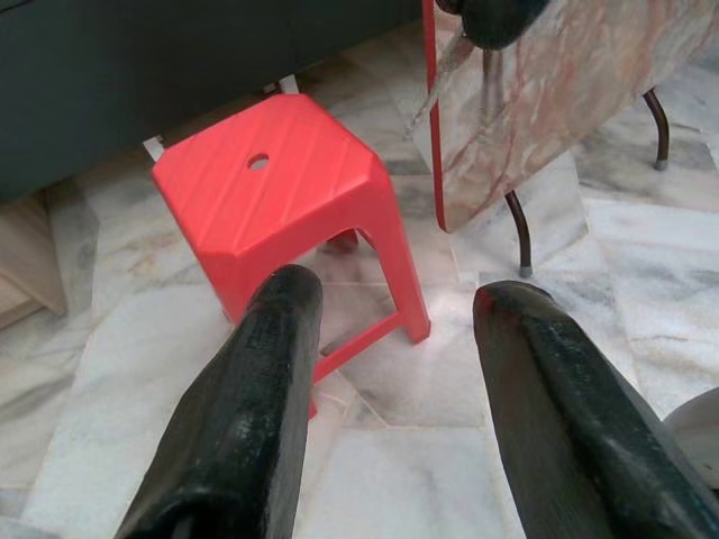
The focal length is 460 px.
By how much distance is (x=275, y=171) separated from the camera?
24.03 inches

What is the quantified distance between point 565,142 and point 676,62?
359mm

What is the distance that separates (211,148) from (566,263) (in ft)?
2.47

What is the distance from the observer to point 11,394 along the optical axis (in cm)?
97.2

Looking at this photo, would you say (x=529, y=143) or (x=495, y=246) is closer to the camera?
(x=529, y=143)

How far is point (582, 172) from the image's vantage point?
113.6 cm

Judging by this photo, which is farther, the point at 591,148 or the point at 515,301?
the point at 591,148

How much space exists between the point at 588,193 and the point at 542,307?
1.15 metres

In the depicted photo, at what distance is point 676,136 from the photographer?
3.841 ft

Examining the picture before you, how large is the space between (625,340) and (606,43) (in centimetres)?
53.2

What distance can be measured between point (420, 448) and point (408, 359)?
17.1 cm

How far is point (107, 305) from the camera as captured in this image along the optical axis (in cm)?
107.9

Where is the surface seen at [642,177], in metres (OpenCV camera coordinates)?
(0.682, -0.220, 1.103)

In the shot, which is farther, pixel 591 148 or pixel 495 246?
pixel 591 148

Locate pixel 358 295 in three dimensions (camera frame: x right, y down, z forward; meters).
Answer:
(-0.008, 0.061, 1.004)

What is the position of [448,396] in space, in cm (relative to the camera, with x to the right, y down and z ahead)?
(16.1, 24.1, 85.1)

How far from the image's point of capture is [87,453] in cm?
87.8

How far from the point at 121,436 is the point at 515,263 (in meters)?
0.88

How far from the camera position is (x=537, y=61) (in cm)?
64.5

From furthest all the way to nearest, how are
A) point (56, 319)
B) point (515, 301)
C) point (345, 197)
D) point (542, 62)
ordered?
1. point (56, 319)
2. point (542, 62)
3. point (345, 197)
4. point (515, 301)

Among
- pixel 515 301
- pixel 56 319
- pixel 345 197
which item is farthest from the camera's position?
pixel 56 319

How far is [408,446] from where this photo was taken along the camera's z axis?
2.651 feet

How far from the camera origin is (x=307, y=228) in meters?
0.56
